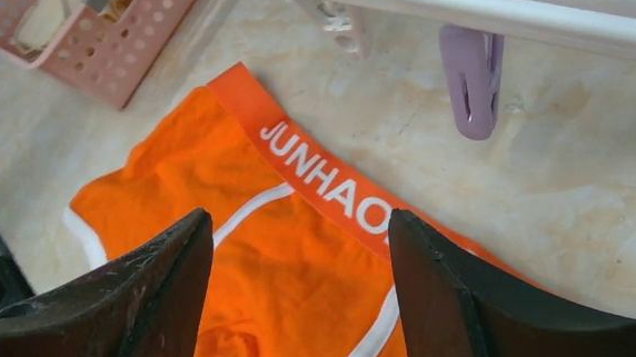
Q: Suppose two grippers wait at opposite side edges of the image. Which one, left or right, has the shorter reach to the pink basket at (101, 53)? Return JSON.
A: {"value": "left"}
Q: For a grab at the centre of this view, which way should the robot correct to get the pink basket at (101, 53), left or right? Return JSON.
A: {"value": "left"}
